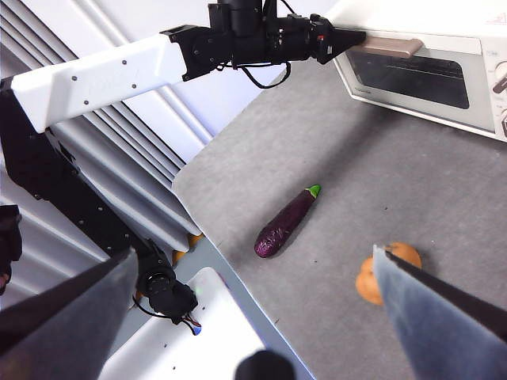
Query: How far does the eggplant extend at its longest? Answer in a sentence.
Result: At full length, the eggplant measures close to 6.6 in.
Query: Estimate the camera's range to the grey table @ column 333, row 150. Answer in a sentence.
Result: The grey table is at a depth of 27.8 in.
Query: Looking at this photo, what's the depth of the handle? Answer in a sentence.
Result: Looking through the camera, the handle is about 19.5 in away.
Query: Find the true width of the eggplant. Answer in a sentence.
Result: Width-wise, the eggplant comes in at 1.6 in.
